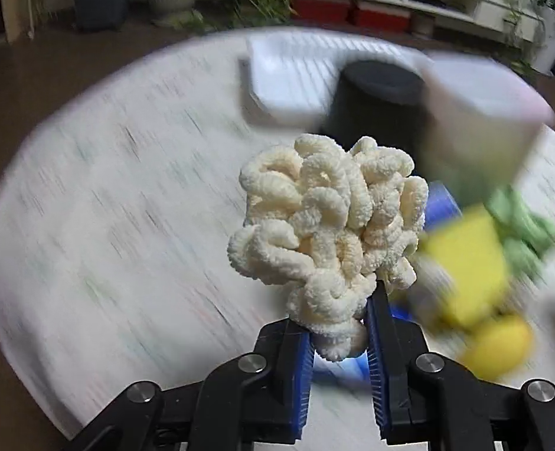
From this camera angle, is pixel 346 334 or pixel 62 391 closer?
pixel 346 334

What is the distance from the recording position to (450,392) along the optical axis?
64 millimetres

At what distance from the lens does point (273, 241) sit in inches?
3.66

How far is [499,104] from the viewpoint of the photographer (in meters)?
0.21

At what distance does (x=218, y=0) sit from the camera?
1759mm

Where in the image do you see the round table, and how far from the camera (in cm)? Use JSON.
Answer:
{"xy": [117, 225], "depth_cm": 26.2}

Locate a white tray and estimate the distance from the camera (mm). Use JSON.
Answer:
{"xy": [294, 71], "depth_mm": 447}

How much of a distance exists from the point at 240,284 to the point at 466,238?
0.15 m

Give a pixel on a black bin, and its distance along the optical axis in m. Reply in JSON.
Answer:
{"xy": [379, 100], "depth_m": 0.213}

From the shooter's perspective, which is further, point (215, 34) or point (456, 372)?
point (215, 34)

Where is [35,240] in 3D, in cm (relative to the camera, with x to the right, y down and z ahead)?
(-19.1, 1.5, 24.0)

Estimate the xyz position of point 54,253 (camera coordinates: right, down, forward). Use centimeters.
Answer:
(-16.8, 2.3, 23.5)

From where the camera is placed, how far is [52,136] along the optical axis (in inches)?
12.84

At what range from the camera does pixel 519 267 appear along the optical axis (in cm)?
22.2

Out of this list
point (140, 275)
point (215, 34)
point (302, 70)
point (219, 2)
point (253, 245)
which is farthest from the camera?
point (219, 2)

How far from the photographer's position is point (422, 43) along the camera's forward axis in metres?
1.84

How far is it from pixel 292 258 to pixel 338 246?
1.6 cm

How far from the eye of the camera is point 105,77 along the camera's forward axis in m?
1.31

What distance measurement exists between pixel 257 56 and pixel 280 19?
1530 millimetres
